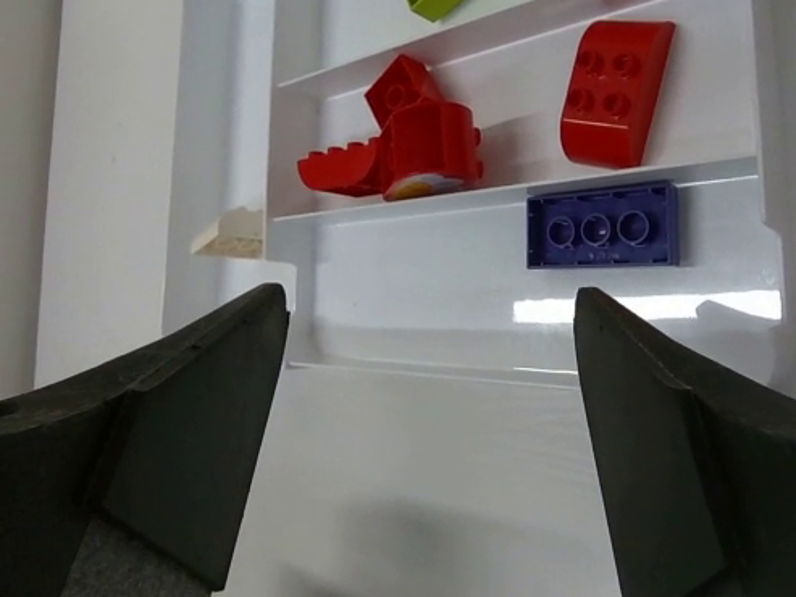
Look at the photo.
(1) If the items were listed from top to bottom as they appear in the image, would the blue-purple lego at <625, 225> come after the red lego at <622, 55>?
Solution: yes
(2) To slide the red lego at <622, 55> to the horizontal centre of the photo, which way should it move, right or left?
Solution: left
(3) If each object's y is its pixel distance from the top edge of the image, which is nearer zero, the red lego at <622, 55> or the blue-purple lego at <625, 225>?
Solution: the red lego
